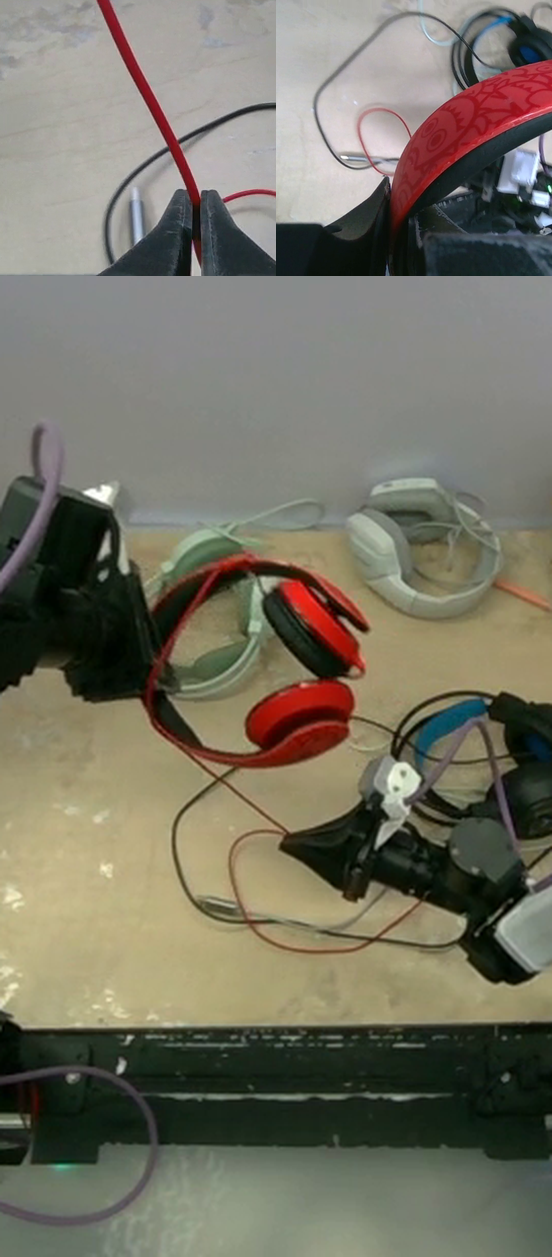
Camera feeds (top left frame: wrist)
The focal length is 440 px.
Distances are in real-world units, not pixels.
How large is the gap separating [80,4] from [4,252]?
0.286 metres

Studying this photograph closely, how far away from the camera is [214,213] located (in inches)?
4.48

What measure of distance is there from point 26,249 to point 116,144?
95 millimetres

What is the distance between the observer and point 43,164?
13.42 inches

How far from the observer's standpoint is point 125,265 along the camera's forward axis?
84 mm

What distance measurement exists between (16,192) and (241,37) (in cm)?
21.8

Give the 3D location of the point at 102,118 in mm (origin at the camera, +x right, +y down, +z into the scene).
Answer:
(-26, -15, 354)

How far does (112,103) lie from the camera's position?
362 millimetres

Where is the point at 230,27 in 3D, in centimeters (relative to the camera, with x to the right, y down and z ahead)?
(8.2, -9.7, 38.4)

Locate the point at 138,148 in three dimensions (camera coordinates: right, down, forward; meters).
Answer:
(0.001, 0.007, 0.322)

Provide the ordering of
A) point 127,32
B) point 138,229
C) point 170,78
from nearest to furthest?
1. point 138,229
2. point 170,78
3. point 127,32

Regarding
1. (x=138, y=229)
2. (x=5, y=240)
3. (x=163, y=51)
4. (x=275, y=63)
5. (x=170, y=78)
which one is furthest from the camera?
(x=163, y=51)

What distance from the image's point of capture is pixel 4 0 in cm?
53.9

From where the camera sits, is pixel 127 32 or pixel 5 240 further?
pixel 127 32

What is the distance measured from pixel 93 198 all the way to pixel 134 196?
32mm

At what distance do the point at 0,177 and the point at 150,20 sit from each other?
199 mm

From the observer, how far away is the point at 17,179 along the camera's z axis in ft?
1.109

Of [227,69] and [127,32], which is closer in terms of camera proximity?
[227,69]

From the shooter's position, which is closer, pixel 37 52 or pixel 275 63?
pixel 275 63

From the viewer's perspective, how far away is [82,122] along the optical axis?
0.358 metres

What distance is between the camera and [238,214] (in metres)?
0.261

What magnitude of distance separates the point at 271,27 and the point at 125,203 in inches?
7.81

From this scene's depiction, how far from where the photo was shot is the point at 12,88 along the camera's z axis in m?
0.417
